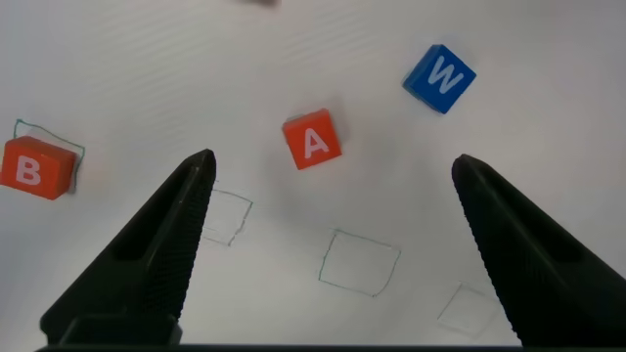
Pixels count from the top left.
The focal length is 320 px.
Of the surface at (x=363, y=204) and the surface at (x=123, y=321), the surface at (x=363, y=204) is lower.
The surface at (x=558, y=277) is 15.0 centimetres above the work surface.
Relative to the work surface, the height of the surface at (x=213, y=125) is 0.0 centimetres.
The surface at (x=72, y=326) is 15.4 centimetres above the work surface.
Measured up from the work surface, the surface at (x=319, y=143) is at 1.6 centimetres.
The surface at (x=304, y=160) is 1.5 centimetres above the work surface.
